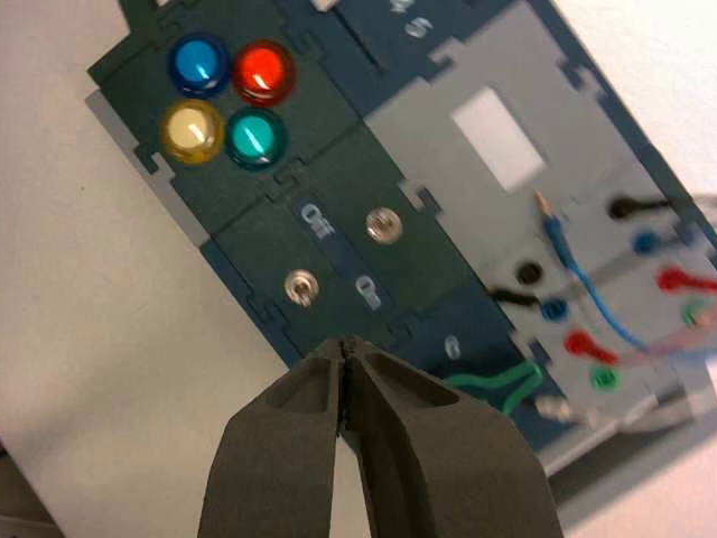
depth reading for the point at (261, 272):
0.253 meters
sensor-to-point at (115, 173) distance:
0.330 meters
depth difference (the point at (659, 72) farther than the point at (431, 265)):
0.083 meters
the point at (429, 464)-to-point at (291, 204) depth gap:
0.177 meters
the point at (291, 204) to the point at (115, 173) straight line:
0.165 meters
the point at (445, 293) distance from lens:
0.258 meters
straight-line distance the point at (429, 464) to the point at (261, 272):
0.192 meters
